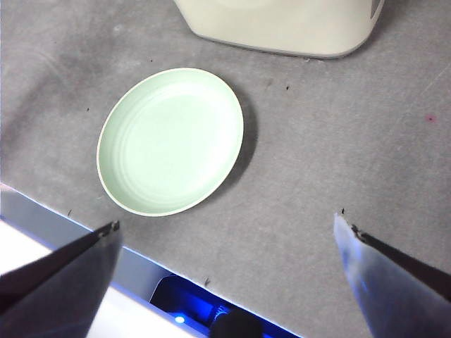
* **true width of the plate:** 20 centimeters.
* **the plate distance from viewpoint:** 41 centimeters.
